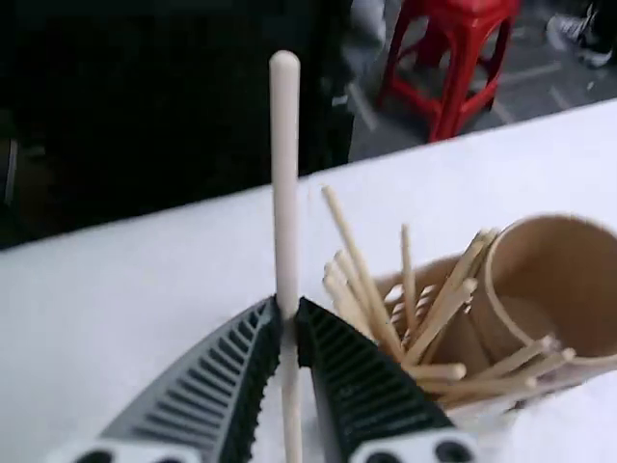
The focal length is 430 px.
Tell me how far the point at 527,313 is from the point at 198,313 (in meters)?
0.267

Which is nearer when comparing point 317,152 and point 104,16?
point 104,16

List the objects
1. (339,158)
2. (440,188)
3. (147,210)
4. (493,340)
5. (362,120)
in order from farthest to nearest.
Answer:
1. (362,120)
2. (339,158)
3. (147,210)
4. (440,188)
5. (493,340)

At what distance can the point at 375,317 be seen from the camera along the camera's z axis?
23.7 cm

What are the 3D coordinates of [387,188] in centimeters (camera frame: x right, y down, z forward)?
(8.3, -4.6, 46.4)

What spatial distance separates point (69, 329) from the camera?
38.8cm

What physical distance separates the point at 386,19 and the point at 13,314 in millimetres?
1762

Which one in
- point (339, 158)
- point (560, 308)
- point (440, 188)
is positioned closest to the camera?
point (560, 308)

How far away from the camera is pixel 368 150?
4.626 feet

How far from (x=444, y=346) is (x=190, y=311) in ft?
0.776

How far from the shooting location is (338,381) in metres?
0.097

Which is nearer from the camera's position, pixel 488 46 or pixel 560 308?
pixel 560 308

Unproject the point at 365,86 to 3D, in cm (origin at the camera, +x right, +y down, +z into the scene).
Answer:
(20.4, -52.2, 157.2)

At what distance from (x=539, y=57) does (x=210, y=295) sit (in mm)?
1764

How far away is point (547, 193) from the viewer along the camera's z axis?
45.8 cm

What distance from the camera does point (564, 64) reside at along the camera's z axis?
1656 millimetres

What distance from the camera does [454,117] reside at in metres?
1.344

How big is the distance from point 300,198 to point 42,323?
26.7cm

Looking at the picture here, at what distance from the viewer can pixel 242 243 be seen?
0.432 m

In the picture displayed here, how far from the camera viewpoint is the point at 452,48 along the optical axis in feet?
4.060

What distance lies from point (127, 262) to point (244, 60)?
0.910 ft

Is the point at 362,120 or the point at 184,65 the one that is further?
the point at 362,120

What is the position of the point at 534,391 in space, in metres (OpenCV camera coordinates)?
(0.102, 0.073, 0.199)
